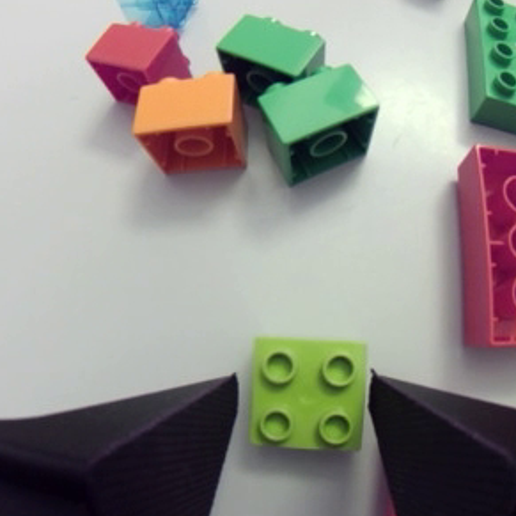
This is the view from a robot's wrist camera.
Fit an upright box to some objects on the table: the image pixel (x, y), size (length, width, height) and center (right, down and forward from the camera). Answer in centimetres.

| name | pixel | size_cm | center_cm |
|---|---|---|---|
| green toy brick | [321, 121] | [3.4, 2.0, 3.1] | [1.8, -4.1, 12.5] |
| green toy brick | [305, 394] | [3.2, 3.1, 2.1] | [1.4, 3.9, 11.2] |
| orange toy brick | [194, 123] | [3.3, 2.1, 3.1] | [-2.0, -4.3, 13.0] |

